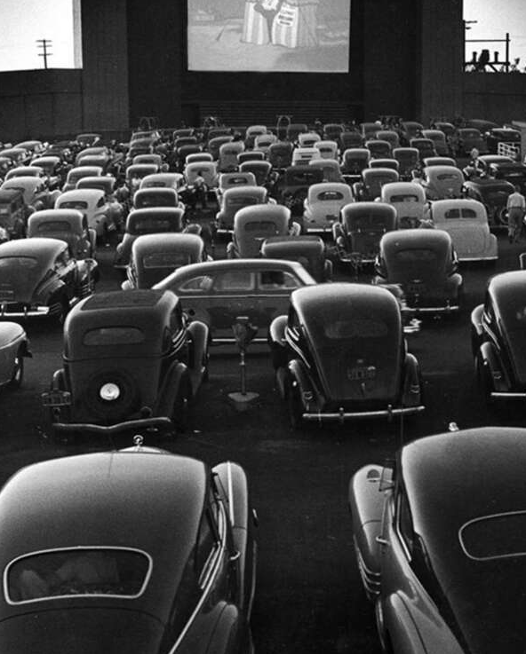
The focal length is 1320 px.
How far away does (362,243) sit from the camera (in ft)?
82.5

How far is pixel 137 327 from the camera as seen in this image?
13.8m

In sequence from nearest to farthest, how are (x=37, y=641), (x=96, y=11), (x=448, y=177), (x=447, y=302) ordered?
(x=37, y=641)
(x=447, y=302)
(x=448, y=177)
(x=96, y=11)

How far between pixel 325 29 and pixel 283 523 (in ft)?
216

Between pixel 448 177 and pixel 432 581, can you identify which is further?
pixel 448 177

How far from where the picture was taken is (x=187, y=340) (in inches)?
581

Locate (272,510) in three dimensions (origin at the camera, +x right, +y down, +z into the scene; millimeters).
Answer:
(78, 1544, 11097)

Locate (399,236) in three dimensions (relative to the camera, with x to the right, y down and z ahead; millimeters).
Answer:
(2143, -1424, 20803)

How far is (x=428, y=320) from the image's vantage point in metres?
20.2

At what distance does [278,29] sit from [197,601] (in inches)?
2733

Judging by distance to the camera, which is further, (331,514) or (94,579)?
(331,514)

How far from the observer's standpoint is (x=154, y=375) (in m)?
13.4

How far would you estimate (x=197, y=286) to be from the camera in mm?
18166

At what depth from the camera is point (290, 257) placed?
2103cm

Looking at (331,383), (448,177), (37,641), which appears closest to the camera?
(37,641)

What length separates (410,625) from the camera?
23.2ft

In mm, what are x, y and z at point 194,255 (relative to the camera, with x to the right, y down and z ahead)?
(-1096, -1146, 21131)

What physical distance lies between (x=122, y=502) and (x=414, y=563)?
5.57 feet

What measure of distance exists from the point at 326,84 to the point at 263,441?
6447cm

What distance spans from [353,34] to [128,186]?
133 feet

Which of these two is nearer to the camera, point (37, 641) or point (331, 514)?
point (37, 641)

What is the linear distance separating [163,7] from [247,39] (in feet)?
16.8

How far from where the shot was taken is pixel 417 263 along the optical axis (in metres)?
20.3
